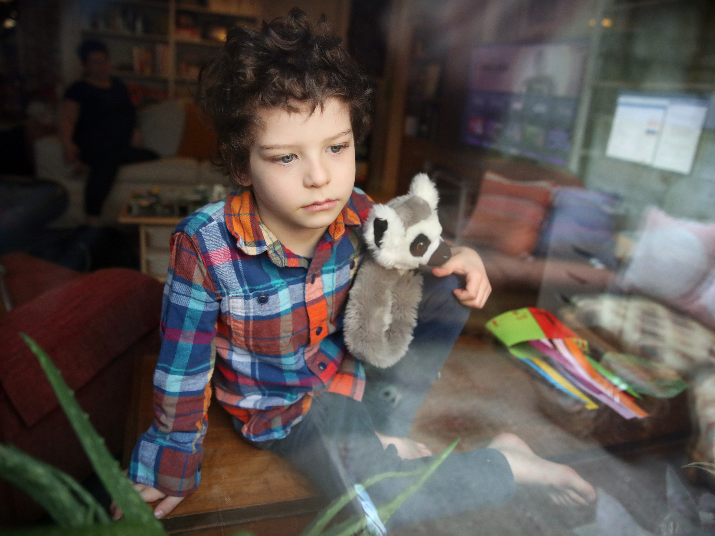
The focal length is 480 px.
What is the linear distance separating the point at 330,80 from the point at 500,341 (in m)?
0.54

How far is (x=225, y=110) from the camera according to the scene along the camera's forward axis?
0.48 metres

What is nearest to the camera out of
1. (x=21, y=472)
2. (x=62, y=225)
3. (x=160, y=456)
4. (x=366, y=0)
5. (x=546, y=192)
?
(x=21, y=472)

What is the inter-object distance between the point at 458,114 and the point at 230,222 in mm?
1506

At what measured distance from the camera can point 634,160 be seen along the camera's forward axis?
201 cm

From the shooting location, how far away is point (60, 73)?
213 cm

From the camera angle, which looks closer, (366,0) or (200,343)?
(200,343)

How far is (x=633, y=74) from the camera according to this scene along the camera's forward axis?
2034 millimetres

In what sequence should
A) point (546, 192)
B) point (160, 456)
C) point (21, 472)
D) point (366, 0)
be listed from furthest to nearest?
1. point (366, 0)
2. point (546, 192)
3. point (160, 456)
4. point (21, 472)

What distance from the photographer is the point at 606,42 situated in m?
2.08

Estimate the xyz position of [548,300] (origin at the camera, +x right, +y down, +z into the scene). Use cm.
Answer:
(43, 7, 108)

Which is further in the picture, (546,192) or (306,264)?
(546,192)

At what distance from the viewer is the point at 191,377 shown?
0.54m

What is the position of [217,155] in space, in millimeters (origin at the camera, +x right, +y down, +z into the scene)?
(-158, -126, 544)

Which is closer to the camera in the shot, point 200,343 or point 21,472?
point 21,472

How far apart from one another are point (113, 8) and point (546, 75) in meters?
2.56

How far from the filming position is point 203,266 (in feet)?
1.73

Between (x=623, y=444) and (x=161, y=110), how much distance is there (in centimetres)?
284

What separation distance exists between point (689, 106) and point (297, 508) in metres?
2.03

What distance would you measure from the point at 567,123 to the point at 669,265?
120 cm

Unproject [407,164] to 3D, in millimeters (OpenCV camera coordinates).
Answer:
(90, -187, 862)

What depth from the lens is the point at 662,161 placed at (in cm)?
188

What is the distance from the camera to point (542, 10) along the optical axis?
2.26m
